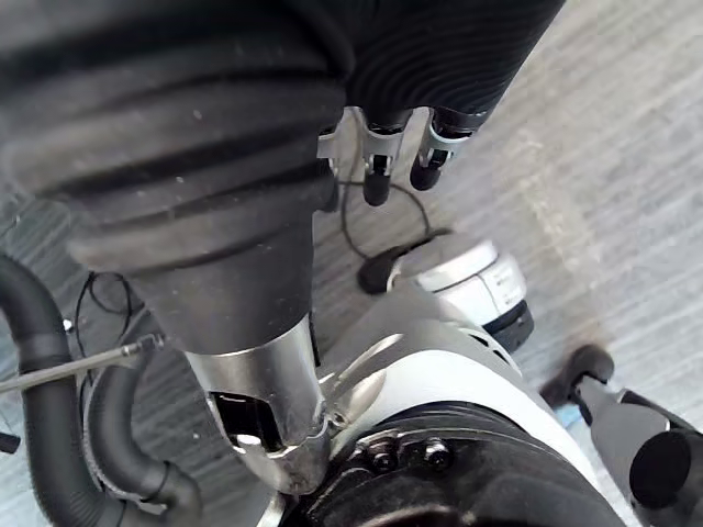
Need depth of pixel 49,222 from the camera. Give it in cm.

It's about 74 centimeters away.

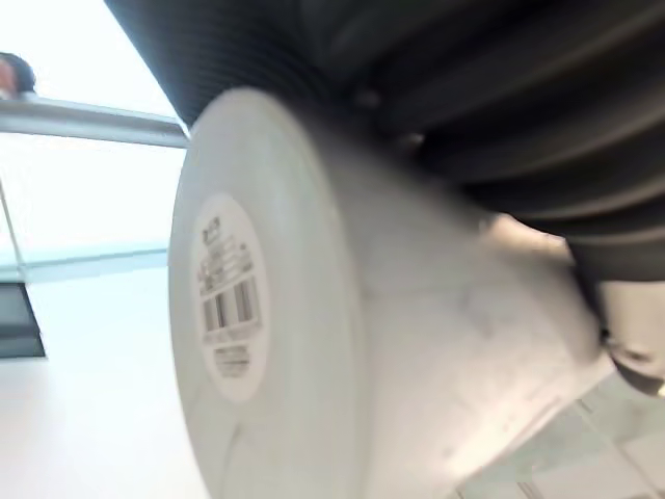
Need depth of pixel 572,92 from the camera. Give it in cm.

It's about 5 centimeters away.

